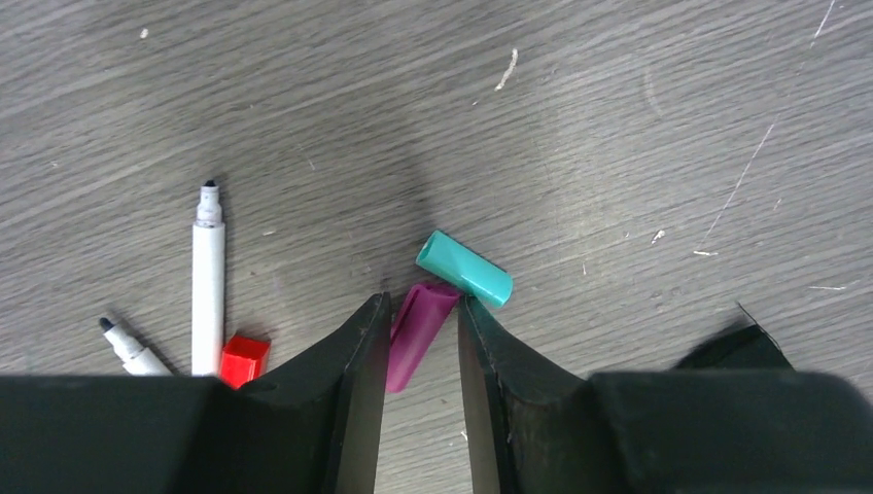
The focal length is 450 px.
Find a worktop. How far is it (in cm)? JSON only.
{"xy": [618, 124], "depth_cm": 13.2}
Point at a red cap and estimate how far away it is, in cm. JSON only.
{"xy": [245, 360], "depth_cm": 14.5}
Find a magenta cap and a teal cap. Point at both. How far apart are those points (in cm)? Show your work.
Magenta cap: at (412, 334), depth ≈ 14.6 cm
Teal cap: at (464, 269), depth ≈ 14.0 cm
Offset in the image plane ≈ 2.7 cm
Depth offset = 14.6 - 14.0 = 0.6 cm
Straight-line distance = √(offset in the image plane² + depth offset²) = √(2.7² + 0.6²) = 2.8 cm
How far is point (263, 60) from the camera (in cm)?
12.4
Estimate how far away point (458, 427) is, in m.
0.170
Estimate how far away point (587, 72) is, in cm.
12.7
